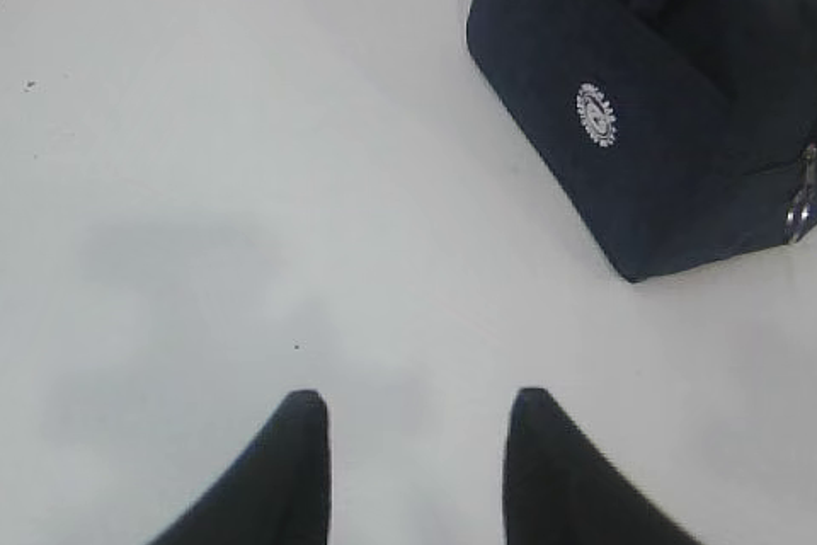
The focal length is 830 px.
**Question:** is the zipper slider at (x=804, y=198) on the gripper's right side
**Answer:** Yes

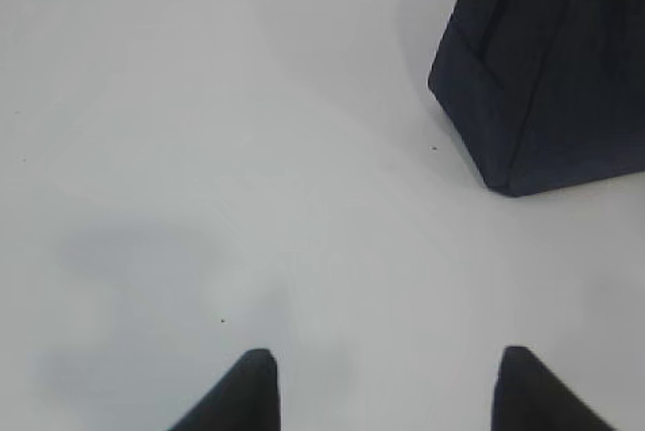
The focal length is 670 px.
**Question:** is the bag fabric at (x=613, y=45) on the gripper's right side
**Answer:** Yes

